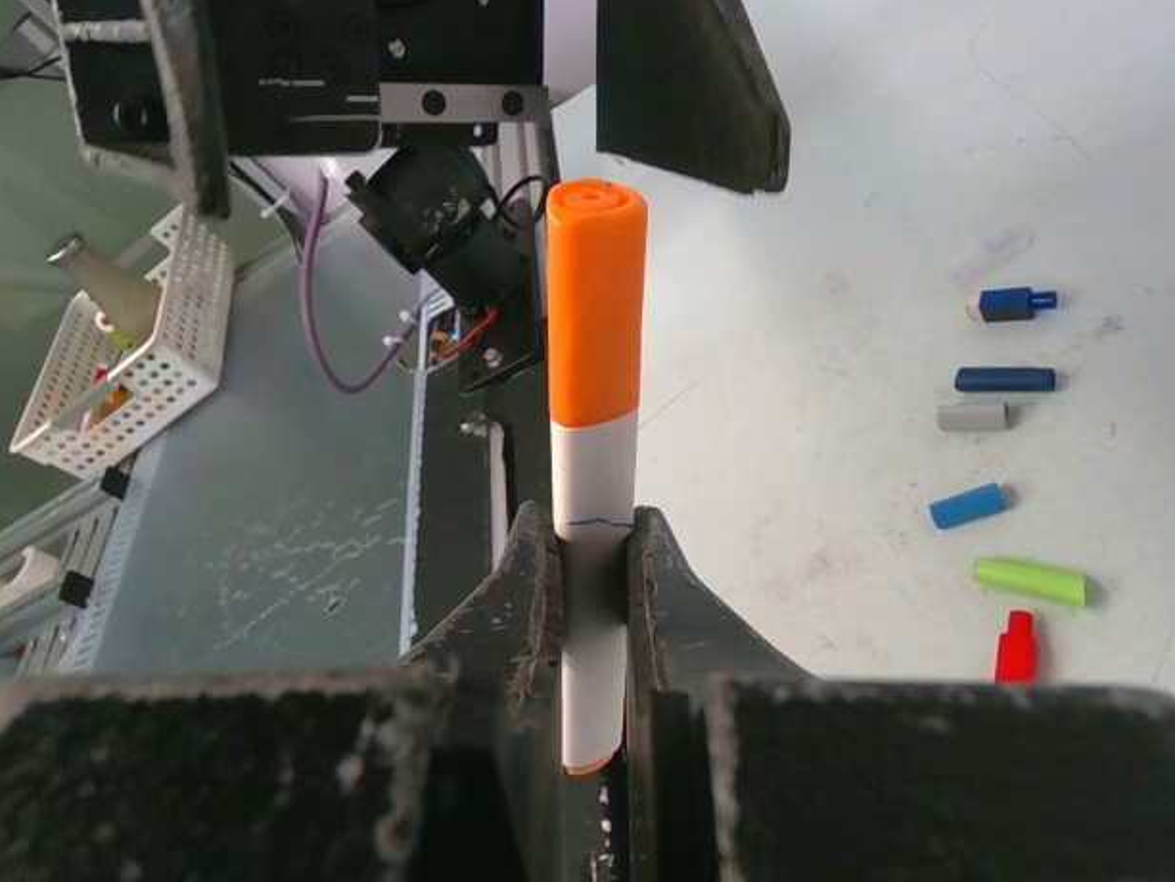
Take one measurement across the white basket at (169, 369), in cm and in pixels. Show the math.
True size: about 30.4 cm
Edges: (21, 455), (233, 264)
Size in pixels = sqrt((233 - 21)^2 + (455 - 264)^2) = 285 px
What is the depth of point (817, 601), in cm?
37.8
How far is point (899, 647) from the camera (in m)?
0.35
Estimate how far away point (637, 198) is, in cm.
9.7
